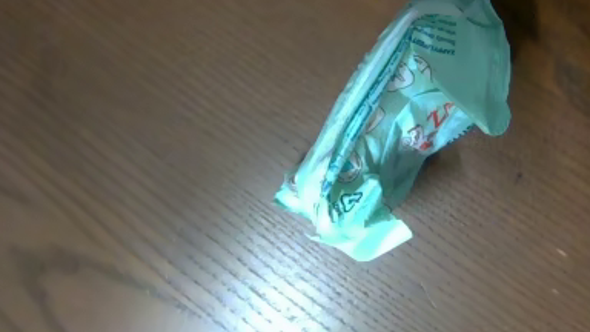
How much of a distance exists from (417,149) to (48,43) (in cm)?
18.6

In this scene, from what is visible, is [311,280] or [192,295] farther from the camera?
[192,295]

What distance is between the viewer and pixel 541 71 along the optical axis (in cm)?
19.3

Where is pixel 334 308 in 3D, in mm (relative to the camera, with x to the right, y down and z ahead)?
(19, 68, 235)

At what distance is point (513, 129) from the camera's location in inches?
7.84

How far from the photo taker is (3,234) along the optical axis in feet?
0.941

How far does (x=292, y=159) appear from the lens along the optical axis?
231 mm

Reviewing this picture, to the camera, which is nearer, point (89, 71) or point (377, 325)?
point (377, 325)

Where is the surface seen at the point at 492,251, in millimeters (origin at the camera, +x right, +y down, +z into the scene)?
(87, 37, 208)

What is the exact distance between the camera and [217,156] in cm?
24.2

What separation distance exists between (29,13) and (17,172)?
8.0 centimetres

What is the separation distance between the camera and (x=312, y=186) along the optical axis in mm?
177

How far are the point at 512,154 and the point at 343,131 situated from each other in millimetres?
80

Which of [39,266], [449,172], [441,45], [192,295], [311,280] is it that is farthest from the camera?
[39,266]

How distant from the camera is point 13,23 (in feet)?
0.872

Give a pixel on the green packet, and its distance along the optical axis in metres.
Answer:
[391,122], 0.183 metres

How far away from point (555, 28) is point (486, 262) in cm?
10.1

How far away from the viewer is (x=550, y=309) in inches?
8.01
